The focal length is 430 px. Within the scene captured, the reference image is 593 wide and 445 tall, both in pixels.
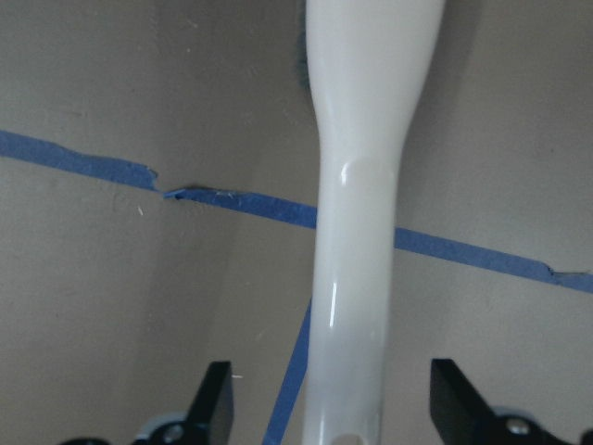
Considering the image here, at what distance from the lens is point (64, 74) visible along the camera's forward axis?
0.159 meters

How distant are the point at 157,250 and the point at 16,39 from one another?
9.4 centimetres

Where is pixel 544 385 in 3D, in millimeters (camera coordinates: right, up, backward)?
(134, -91, -235)

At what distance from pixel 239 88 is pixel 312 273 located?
87 millimetres

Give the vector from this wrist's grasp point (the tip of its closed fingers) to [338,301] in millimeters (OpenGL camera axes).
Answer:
(0, 36, 35)

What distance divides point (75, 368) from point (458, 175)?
19.8cm

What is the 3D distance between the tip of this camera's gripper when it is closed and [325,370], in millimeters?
36

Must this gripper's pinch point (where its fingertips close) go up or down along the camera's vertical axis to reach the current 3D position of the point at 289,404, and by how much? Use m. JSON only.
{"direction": "down", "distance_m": 0.036}

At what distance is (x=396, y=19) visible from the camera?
11.3 centimetres

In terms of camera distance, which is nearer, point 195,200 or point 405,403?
point 195,200

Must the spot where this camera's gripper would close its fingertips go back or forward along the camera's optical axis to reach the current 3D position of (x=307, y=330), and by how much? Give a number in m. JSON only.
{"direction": "forward", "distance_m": 0.049}

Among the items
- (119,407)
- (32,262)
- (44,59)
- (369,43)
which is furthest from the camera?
(119,407)

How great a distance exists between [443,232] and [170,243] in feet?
0.402

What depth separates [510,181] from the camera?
0.191m

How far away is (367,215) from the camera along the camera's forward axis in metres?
0.122

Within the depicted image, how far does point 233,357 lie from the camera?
210 mm

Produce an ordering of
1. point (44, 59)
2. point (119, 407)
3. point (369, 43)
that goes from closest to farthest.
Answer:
point (369, 43) < point (44, 59) < point (119, 407)

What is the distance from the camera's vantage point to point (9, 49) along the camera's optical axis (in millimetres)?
154

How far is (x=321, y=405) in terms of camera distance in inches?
5.03

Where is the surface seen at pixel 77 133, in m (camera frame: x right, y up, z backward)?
(-0.088, 0.033, -0.167)

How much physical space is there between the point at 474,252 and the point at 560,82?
0.081 meters

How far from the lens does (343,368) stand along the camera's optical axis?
0.411ft

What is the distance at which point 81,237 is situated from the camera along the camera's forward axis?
0.595 feet

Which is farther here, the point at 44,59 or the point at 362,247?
the point at 44,59

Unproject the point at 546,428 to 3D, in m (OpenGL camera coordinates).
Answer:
(0.142, -0.121, -0.247)

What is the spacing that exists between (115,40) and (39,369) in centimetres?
15.4

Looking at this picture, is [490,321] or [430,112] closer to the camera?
[430,112]
